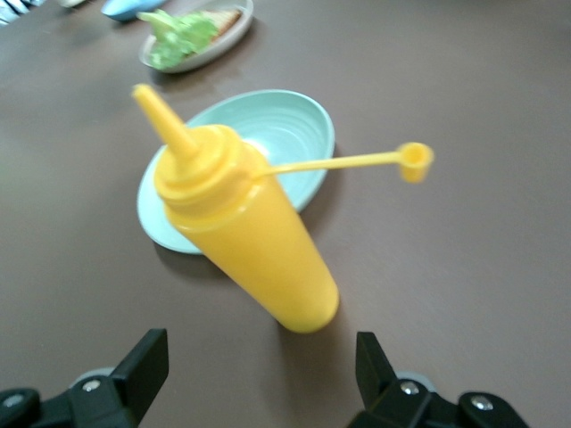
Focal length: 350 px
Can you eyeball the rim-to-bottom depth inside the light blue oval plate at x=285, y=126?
about 2 centimetres
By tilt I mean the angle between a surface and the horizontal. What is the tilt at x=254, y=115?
about 26 deg
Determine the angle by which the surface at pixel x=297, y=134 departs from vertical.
about 78 deg
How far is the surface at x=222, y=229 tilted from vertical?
about 4 deg
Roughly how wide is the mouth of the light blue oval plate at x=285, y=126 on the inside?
about 19 centimetres
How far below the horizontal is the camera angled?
about 49 deg
